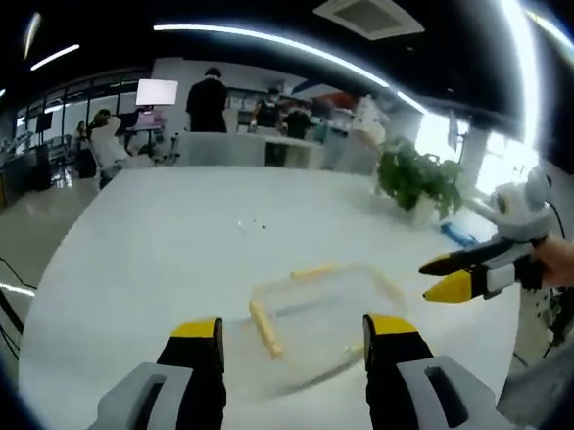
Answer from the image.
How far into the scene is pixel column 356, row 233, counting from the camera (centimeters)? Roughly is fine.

56cm.

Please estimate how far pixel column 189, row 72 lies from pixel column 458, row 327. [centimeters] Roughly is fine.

511cm.

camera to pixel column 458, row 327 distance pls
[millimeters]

244mm.

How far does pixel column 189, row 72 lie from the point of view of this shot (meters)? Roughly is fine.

3.33m.

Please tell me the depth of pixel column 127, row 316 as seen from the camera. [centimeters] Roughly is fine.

21cm.

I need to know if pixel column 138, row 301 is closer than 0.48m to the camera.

Yes.

